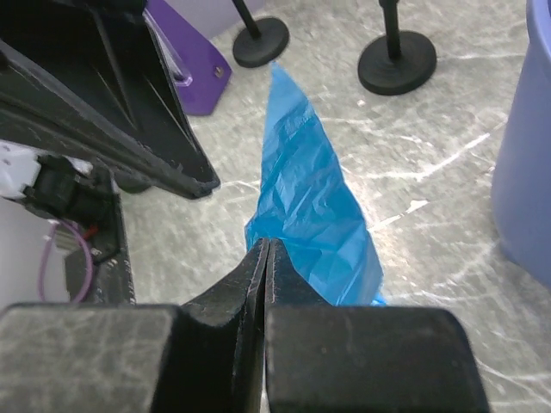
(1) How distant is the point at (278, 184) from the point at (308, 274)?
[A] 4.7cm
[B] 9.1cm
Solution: [A]
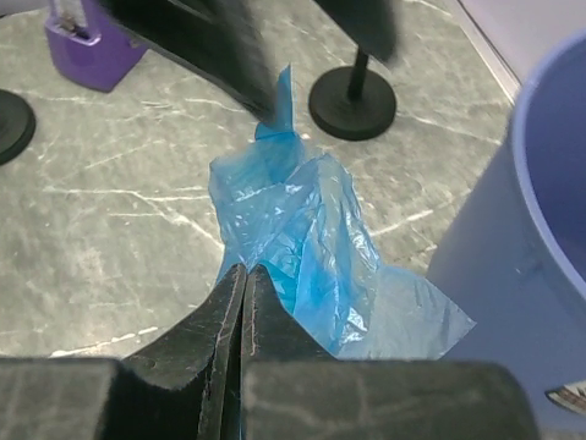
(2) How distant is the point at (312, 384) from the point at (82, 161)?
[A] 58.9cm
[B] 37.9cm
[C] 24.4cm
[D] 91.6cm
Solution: [A]
